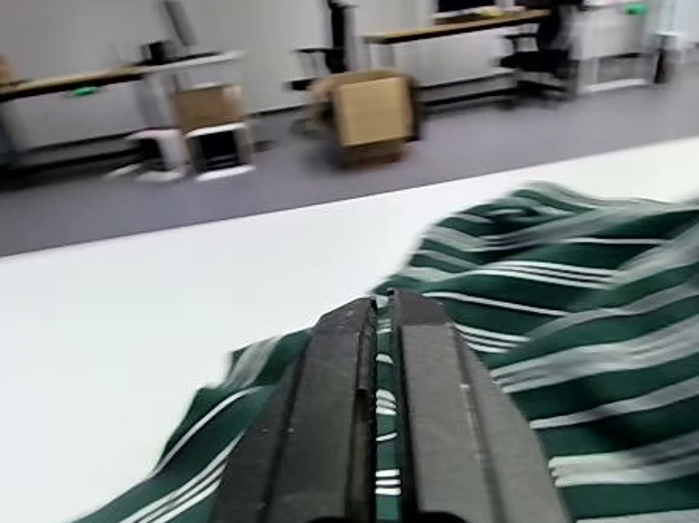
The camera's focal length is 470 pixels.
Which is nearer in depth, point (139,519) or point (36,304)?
Point (139,519)
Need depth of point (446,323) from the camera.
About 7.9 cm
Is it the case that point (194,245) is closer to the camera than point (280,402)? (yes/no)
No
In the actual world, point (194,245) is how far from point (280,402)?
About 38.4 cm
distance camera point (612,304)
About 21.5 cm
